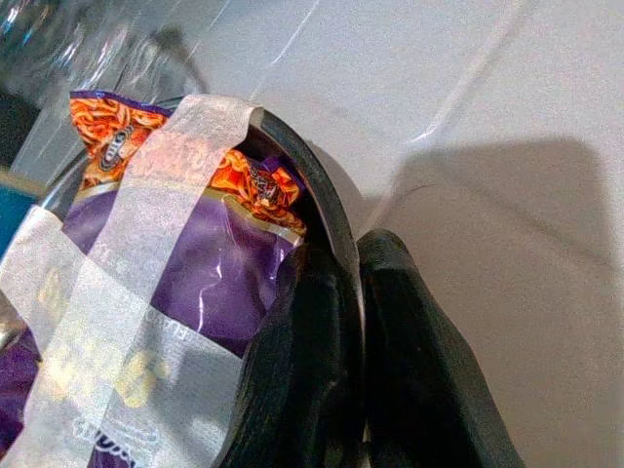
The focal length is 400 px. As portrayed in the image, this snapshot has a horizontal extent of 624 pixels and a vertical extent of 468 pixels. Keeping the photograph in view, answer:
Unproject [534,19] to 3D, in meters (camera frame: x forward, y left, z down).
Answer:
(0.115, -0.065, -0.061)

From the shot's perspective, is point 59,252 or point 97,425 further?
point 59,252

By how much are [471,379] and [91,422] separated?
10.2 cm

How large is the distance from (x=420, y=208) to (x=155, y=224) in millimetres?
78

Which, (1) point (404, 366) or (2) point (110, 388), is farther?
(2) point (110, 388)

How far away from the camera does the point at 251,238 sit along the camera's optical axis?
0.104 meters

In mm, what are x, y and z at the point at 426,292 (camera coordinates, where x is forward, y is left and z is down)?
(73, -21, 12)

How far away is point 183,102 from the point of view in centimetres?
12.6

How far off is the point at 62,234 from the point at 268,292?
0.085 meters

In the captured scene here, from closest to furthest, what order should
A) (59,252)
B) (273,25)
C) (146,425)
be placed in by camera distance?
(146,425) < (59,252) < (273,25)

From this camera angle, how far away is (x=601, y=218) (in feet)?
0.285

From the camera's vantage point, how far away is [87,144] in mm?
141

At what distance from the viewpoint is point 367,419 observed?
2.71 inches

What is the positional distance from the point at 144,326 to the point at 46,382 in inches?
1.68

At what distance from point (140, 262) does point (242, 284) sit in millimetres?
33

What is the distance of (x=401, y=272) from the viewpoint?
0.074 meters

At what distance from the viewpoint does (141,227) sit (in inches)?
4.50

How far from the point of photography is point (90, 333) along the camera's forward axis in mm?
116

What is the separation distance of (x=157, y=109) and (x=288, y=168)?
5.7cm

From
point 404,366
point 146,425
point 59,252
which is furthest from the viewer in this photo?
point 59,252

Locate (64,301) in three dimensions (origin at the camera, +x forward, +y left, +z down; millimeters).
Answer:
(126, 79, 23)

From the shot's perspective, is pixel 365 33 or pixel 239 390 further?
pixel 365 33

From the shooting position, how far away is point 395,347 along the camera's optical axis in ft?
0.206
